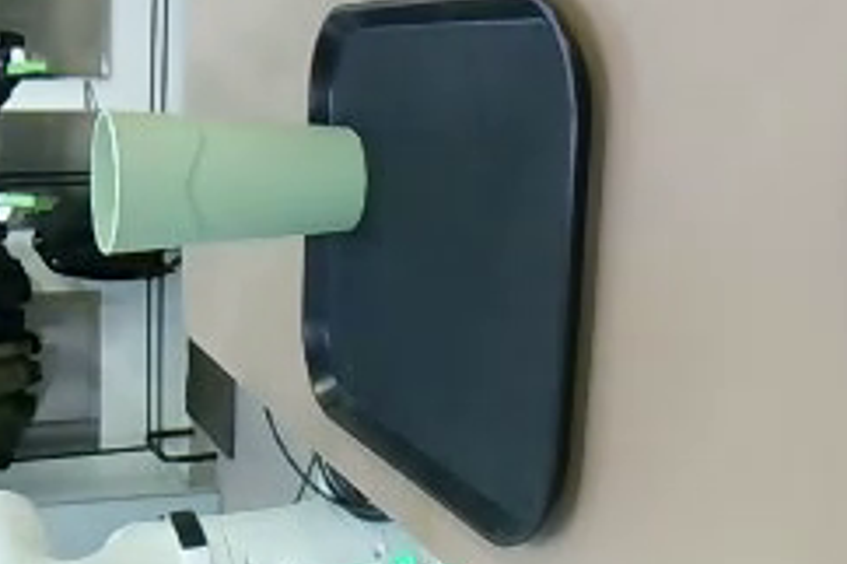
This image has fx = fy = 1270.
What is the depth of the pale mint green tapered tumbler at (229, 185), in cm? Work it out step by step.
Actual span ≈ 6.8 cm
Edge pixels: (229, 124), (229, 239)
Apparent span = 239 - 124 = 115 px
Depth = focal length · actual span / apparent span = 1270 · 6.8 / 115 = 75.1 cm
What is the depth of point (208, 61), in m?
1.108
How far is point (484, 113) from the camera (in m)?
0.621
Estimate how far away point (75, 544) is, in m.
4.273
